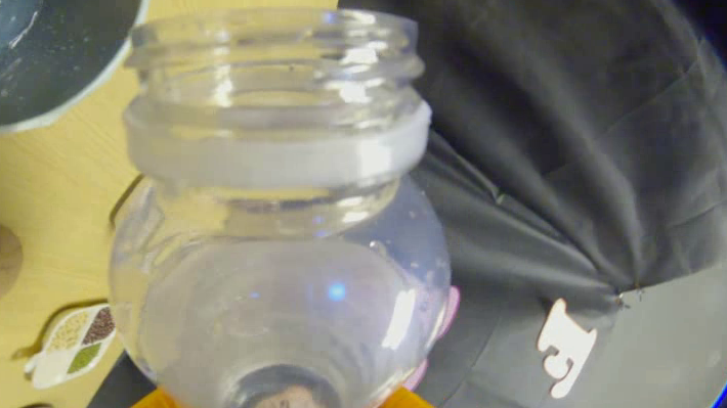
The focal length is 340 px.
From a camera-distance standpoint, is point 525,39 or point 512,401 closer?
point 525,39

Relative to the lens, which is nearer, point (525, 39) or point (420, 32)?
point (525, 39)

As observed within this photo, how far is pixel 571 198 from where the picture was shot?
89.6 centimetres

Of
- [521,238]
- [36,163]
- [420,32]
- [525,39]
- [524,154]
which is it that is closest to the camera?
[36,163]

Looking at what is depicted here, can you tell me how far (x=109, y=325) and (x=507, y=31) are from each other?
3.147 feet

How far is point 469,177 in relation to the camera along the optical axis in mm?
987

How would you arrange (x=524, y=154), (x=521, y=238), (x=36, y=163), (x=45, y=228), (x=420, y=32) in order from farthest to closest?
(x=521, y=238) > (x=524, y=154) > (x=420, y=32) > (x=45, y=228) > (x=36, y=163)

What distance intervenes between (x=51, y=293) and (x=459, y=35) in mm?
887

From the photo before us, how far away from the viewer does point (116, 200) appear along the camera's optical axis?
27.4 cm

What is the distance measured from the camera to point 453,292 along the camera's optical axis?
823 mm

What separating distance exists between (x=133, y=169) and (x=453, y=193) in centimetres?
83.6

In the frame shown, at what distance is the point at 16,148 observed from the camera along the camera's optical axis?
5.26 inches

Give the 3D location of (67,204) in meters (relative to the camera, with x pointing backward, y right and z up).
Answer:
(-0.207, -0.250, 0.009)

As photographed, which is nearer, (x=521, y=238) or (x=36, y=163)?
(x=36, y=163)

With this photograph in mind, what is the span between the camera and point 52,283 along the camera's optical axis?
21.5cm

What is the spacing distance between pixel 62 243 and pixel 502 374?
1012 mm

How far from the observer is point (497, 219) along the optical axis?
977mm

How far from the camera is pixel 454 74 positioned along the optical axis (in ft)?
2.480

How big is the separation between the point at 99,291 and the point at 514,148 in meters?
0.978

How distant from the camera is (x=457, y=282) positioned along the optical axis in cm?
84.0

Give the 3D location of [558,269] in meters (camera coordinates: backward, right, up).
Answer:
(-0.995, 0.684, -0.224)

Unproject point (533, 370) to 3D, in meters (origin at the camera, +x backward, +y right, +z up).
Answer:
(-0.813, 0.560, -0.543)

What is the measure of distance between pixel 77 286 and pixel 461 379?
850 mm
